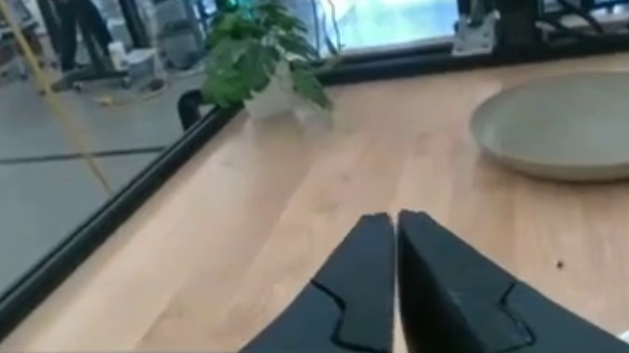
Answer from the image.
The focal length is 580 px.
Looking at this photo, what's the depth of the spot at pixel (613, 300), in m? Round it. around 0.31 m
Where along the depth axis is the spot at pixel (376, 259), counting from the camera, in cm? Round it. around 8 cm
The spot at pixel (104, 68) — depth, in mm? around 4179 mm
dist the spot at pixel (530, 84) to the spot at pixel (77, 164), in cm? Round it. around 276 cm
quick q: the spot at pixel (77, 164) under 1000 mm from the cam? nope
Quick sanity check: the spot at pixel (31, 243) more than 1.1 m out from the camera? yep
